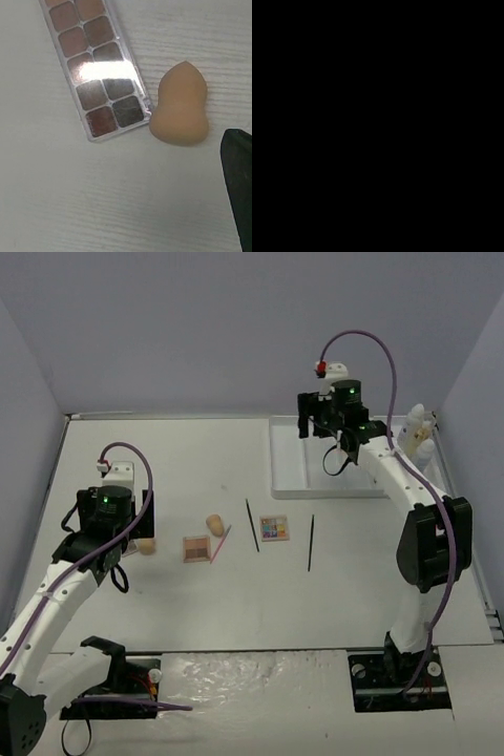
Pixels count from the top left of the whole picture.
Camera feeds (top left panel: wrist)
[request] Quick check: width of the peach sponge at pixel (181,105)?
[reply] The real-world width of the peach sponge at pixel (181,105) is close to 33 mm.
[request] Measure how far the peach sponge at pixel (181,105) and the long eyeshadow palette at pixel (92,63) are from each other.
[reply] Measured point to point, the peach sponge at pixel (181,105) and the long eyeshadow palette at pixel (92,63) are 77 mm apart.
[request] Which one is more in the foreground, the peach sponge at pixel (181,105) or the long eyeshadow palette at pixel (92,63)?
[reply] For the peach sponge at pixel (181,105) versus the long eyeshadow palette at pixel (92,63), closer to the camera is the peach sponge.
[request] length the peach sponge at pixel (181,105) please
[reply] In real life, the peach sponge at pixel (181,105) is about 54 mm long.
